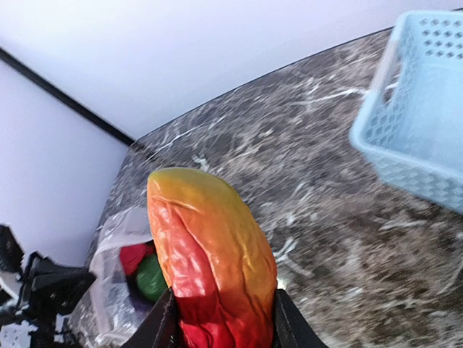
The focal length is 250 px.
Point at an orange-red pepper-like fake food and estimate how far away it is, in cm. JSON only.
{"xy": [210, 254], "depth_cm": 8.1}
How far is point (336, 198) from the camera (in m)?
0.265
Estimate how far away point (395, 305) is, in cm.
16.6
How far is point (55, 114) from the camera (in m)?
0.745
